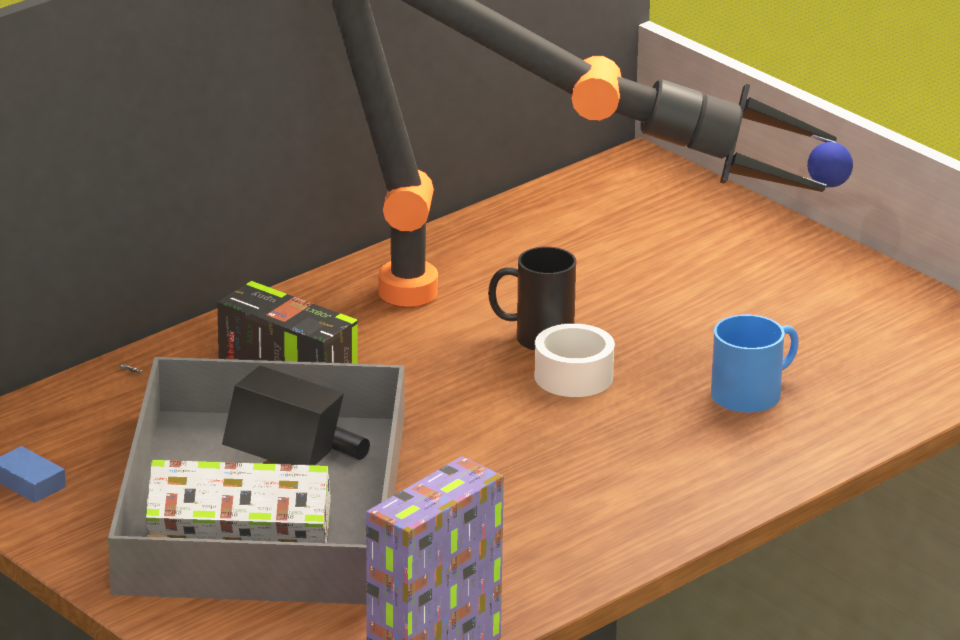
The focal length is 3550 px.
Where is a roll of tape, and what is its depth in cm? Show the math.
Position in the image: (574, 360)
Opposite edges: (535, 360), (613, 360)
Apparent span = 613 - 535 = 78 px
Real span ≈ 9.5 cm
Depth = focal length · real span / apparent span = 3550 · 9.5 / 78 = 432.4 cm
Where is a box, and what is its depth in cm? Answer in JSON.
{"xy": [30, 474], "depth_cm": 411.1}
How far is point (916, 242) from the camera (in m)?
4.607
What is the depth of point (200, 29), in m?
4.326
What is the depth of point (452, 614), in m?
3.790
